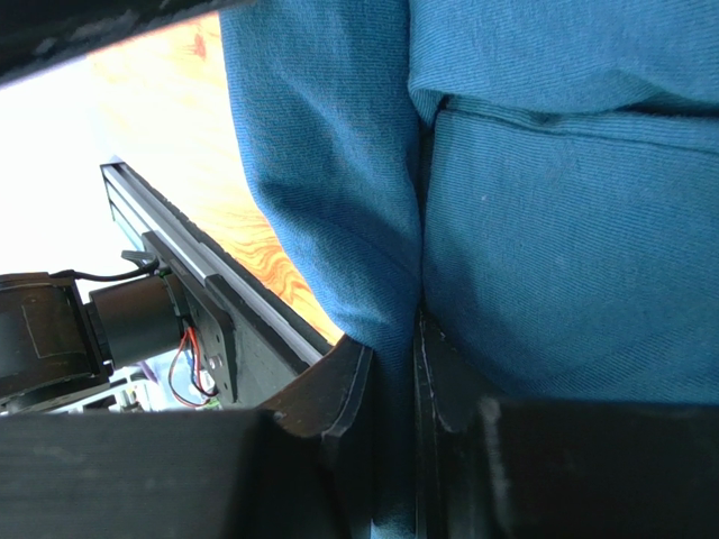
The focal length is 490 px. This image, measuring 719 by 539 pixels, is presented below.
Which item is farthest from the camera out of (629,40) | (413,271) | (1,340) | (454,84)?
(1,340)

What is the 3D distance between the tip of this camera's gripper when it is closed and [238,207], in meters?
0.15

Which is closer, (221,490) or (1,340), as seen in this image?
(221,490)

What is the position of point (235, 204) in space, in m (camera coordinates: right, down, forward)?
(-0.067, -0.035, 0.268)

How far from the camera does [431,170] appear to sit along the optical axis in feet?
0.37

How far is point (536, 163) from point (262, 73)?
0.206 feet

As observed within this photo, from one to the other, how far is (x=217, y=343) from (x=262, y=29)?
0.26 meters

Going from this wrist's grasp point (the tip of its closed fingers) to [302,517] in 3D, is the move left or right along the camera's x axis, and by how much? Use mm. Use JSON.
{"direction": "left", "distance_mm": 16}

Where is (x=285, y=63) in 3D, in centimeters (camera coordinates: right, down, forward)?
(-1.6, -4.5, 10.7)

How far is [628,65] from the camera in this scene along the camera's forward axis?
0.224ft

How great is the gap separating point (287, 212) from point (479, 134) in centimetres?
4.7

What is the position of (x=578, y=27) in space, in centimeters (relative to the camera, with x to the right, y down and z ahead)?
(3.4, -3.8, 7.3)

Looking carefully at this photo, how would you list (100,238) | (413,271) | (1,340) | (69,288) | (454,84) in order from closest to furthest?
(454,84)
(413,271)
(1,340)
(69,288)
(100,238)

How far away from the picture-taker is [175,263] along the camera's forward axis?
39.7cm

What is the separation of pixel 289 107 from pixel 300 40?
1.4 cm

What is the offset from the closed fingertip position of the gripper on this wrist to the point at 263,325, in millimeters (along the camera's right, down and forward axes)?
(-68, 17, 150)

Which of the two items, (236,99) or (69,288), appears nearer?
(236,99)

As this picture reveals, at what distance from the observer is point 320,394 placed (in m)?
0.08

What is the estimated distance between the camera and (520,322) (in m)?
0.10

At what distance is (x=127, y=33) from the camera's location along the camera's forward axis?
3.19 inches

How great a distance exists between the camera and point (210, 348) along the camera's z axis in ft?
1.17

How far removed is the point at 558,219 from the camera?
89 mm

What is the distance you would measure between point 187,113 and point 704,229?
0.938 ft

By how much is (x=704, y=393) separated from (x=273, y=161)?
0.317 feet

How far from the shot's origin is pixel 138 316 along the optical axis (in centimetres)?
36.6

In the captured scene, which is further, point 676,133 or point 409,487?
point 409,487

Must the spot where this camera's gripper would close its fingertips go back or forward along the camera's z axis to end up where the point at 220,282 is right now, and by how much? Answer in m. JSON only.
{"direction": "forward", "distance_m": 0.199}
